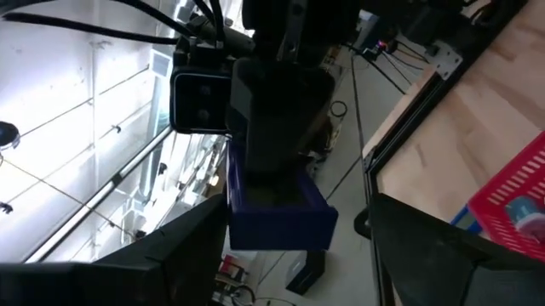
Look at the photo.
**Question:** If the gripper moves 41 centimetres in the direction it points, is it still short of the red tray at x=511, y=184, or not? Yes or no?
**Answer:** no

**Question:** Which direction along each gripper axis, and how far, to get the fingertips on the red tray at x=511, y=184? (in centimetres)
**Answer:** 25.5 centimetres right / 7.9 centimetres down / 18.2 centimetres forward

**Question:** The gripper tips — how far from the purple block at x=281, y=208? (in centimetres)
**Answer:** 1.6 centimetres

